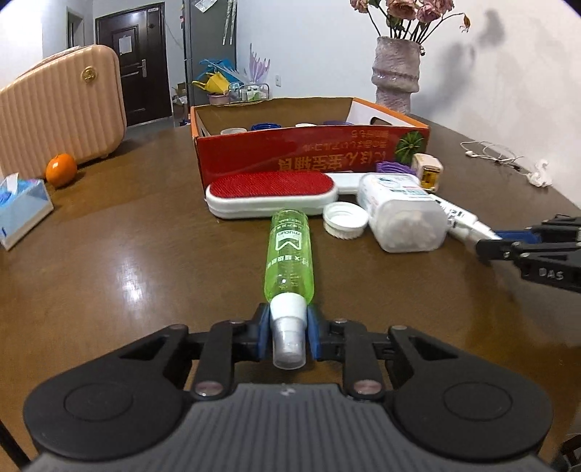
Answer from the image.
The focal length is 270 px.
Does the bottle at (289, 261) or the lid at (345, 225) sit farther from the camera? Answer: the lid
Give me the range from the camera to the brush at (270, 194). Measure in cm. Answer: 24.9 centimeters
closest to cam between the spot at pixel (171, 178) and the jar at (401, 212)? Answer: the jar at (401, 212)
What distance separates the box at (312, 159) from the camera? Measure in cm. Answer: 31.2 centimeters
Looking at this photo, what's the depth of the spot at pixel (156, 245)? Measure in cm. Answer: 23.2 centimeters
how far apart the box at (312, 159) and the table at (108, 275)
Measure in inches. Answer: 9.9 inches
